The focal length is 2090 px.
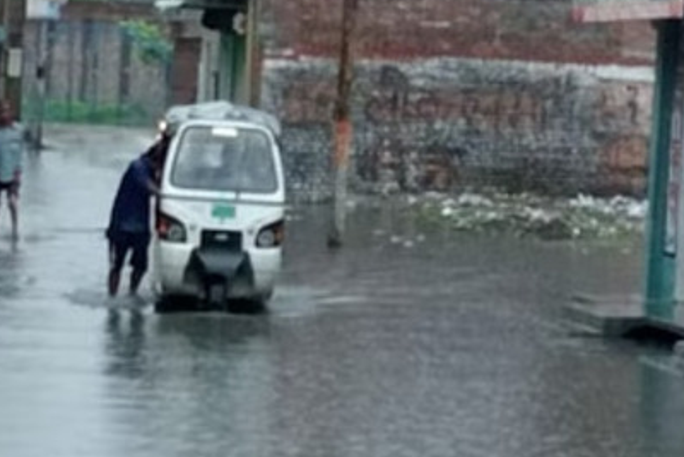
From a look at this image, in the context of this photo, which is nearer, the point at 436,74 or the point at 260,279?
the point at 260,279

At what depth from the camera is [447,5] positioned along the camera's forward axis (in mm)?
40682

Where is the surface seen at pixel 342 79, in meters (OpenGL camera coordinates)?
(0.01, 2.30, -32.27)

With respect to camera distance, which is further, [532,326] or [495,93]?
[495,93]

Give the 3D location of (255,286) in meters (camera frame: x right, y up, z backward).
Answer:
(-0.87, -0.58, -21.01)

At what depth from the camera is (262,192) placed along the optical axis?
21409mm

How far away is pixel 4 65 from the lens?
60.0m

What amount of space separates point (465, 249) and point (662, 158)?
8.61 meters

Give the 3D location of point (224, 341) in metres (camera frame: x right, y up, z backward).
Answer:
(-1.05, -1.01, -18.76)

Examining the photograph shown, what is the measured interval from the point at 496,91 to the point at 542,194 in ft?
7.14

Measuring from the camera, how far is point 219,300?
69.3 feet

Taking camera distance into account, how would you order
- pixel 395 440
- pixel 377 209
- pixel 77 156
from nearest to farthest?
1. pixel 395 440
2. pixel 377 209
3. pixel 77 156

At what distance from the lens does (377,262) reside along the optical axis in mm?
27951

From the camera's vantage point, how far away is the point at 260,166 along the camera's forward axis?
21.9 meters

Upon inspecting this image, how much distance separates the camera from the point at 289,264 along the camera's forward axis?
1082 inches

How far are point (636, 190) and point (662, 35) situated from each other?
18.7 meters

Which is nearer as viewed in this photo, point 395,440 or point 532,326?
point 395,440

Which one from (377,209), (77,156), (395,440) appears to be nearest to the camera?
(395,440)

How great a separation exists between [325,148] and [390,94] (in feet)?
5.48

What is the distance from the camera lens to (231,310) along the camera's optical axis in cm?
2118

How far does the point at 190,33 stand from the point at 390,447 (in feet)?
171

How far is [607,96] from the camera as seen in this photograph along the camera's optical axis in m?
40.8

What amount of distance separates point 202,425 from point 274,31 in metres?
26.1
